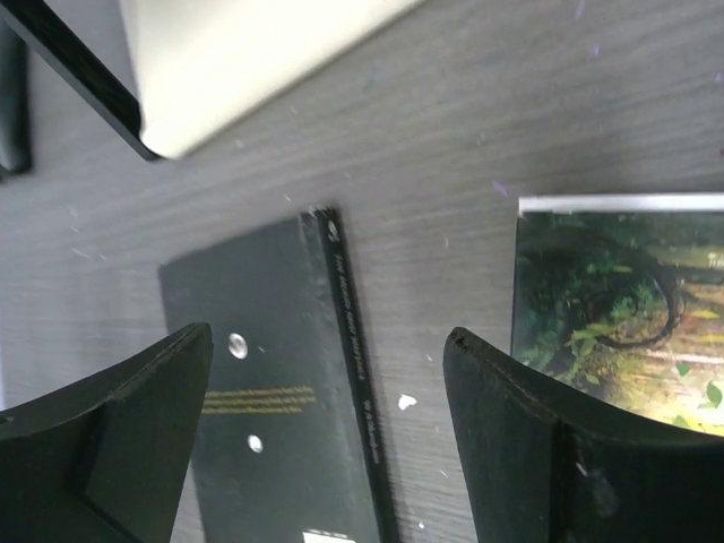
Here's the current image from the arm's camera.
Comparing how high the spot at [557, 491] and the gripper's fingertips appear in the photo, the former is lower.
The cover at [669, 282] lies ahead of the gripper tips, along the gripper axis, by 0.8 in.
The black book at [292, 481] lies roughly 6.2 in from the fingertips.
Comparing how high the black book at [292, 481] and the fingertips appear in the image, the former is lower.
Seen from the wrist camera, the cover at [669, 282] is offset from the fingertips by 4.5 in to the right.
